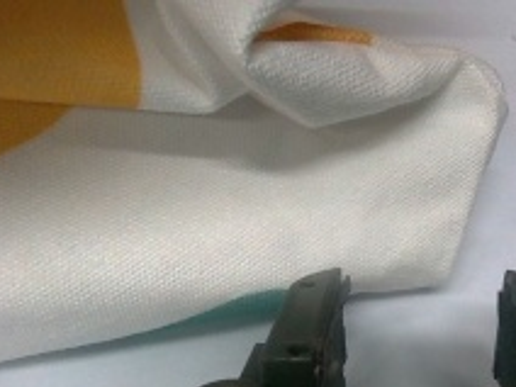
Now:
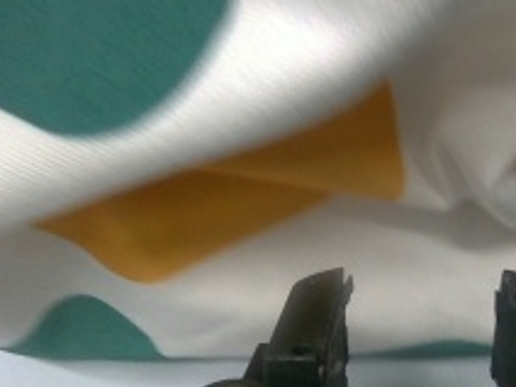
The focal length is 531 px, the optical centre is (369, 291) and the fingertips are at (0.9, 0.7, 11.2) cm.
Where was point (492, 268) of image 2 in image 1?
[307, 191]
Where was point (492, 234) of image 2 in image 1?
[303, 148]
